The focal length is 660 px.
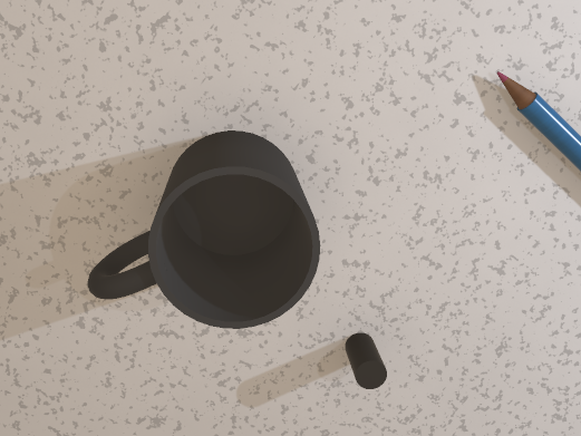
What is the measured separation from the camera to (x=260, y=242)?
0.336 m

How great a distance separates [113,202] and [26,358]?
0.101m

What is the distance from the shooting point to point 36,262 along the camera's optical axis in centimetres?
33.3

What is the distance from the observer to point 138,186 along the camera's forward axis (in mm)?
326

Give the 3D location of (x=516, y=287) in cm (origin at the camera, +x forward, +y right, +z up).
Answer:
(36.1, 12.1, -3.7)

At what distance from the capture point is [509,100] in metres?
0.330

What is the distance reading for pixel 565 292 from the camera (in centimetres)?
36.4

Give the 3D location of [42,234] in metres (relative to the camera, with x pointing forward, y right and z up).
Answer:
(0.329, -0.125, -0.008)

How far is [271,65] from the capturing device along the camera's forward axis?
315 mm

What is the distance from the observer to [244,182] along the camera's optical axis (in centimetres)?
32.6

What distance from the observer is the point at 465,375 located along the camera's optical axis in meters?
0.374
